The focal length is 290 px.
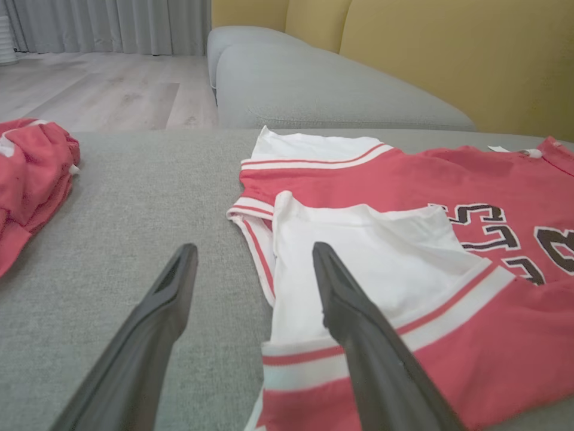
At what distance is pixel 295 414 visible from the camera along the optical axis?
0.113 metres

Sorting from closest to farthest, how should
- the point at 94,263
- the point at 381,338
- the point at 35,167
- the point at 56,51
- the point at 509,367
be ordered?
the point at 381,338
the point at 509,367
the point at 94,263
the point at 35,167
the point at 56,51

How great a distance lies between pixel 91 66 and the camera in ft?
7.764

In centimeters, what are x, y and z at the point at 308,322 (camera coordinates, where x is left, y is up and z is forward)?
(-1.0, -5.1, 13.9)

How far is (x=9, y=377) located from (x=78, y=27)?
3.899 metres

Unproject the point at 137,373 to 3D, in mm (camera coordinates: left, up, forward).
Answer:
(33, -35, 60)

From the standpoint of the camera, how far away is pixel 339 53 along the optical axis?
5.051 feet

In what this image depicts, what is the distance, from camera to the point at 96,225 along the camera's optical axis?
0.189 meters

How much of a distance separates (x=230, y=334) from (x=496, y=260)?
17.9 centimetres

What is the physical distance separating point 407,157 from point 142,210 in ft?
0.788

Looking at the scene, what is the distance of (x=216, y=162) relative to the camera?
11.11 inches

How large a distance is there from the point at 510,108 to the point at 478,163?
52.7 cm

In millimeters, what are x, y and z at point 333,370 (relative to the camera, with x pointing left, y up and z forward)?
(-20, -66, 123)

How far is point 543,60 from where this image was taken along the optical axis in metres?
0.633

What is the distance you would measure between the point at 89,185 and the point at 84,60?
10.588 ft

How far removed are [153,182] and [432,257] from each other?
0.216 meters

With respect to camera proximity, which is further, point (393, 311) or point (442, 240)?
point (442, 240)

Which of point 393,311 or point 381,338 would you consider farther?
point 393,311

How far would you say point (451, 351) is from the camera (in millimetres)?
141

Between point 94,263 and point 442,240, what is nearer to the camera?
point 94,263

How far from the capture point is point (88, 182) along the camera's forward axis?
231 mm

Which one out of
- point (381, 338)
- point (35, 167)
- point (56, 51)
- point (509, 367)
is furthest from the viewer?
point (56, 51)

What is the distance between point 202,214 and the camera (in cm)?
21.2
